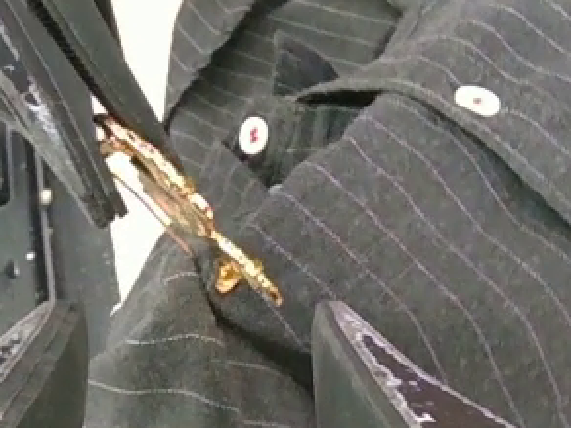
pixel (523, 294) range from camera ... 206 millimeters
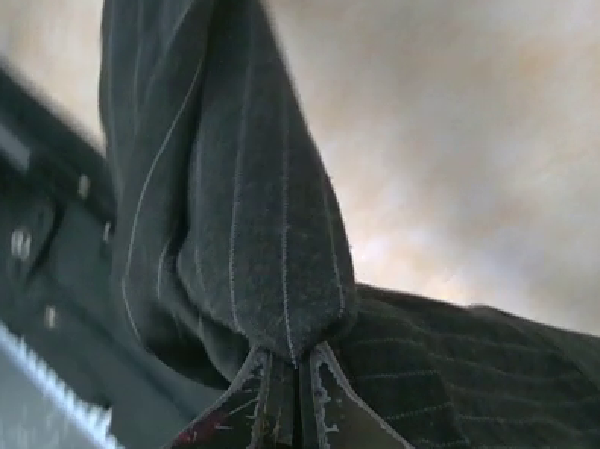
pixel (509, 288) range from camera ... 320 millimeters
